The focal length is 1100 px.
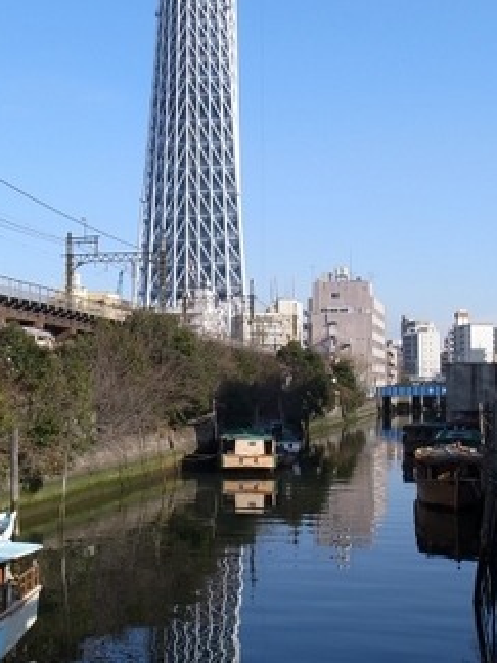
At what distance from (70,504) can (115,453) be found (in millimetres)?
9227

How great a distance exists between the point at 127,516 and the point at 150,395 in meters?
17.7

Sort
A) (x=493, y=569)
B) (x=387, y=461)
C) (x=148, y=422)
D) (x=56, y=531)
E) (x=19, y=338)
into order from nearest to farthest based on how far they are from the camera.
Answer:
(x=493, y=569), (x=56, y=531), (x=19, y=338), (x=148, y=422), (x=387, y=461)

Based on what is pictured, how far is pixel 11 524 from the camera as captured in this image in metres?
26.2

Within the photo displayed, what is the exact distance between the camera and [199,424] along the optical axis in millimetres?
70222

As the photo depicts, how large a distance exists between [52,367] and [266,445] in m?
17.4

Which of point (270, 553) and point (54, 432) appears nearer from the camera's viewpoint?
point (270, 553)

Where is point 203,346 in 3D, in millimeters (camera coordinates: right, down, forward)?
(-3098, 1054, 75180)

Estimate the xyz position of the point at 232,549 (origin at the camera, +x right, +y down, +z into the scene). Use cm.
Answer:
(-51, 652, 3316)

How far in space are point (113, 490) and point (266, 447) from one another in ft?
40.5

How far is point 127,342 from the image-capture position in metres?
58.3

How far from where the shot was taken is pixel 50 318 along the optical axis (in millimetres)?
60441

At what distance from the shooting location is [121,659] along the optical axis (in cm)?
2029

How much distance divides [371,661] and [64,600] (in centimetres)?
840

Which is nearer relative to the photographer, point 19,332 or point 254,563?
point 254,563

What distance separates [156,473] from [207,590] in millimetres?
30012

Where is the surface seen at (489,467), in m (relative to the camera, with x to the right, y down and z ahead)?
(6.34, 3.58, 29.52)

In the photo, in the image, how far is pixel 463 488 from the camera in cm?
3964

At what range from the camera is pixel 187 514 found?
41864mm

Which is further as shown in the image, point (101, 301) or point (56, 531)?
point (101, 301)

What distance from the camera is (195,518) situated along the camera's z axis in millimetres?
40756

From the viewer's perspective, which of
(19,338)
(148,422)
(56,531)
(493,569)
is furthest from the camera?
(148,422)

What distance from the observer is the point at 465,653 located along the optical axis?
20.8 metres
